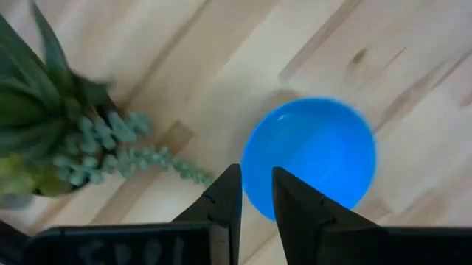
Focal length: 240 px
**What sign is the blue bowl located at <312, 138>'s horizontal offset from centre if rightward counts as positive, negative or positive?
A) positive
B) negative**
A

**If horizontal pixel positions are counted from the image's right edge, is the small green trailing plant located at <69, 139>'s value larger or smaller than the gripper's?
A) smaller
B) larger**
B

